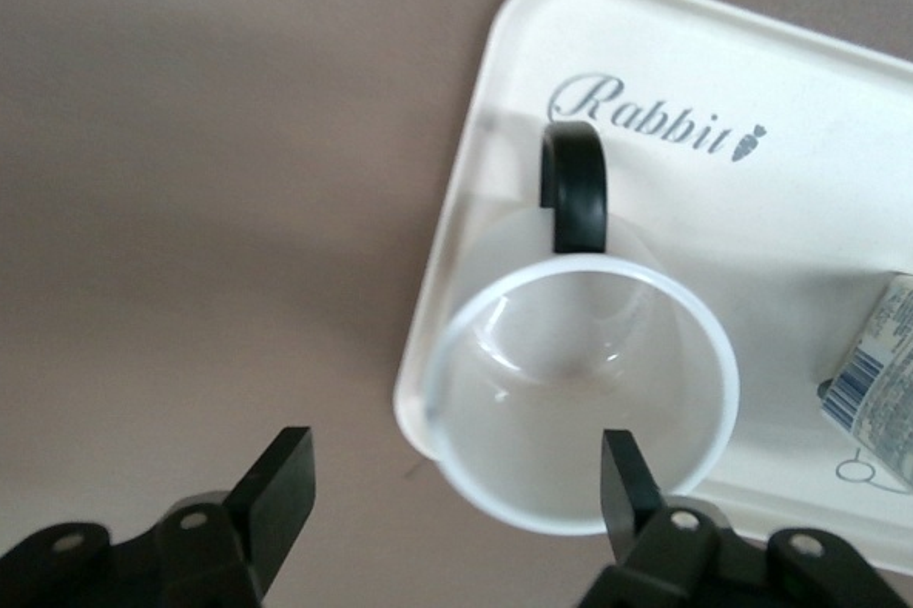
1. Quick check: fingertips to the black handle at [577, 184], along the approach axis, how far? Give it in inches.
Estimated 0.7 in.
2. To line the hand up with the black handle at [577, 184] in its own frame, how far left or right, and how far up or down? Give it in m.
Shift 0.035 m right and 0.078 m up.
